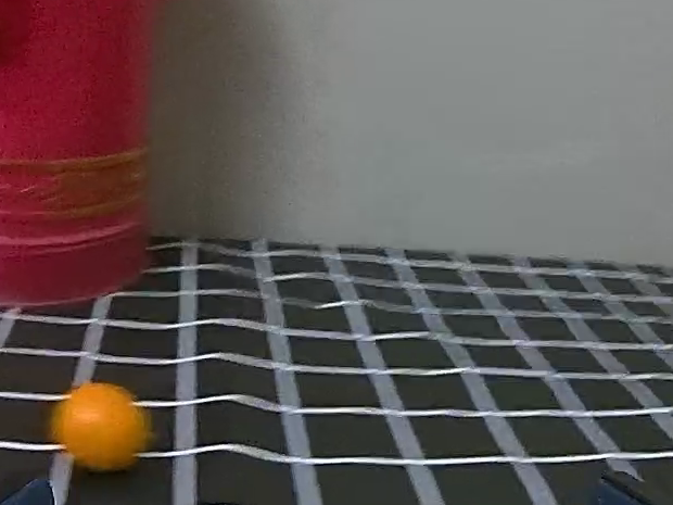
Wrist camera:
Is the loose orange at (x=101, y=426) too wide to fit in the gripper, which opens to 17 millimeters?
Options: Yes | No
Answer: Yes
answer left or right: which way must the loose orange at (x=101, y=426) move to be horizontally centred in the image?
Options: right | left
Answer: right
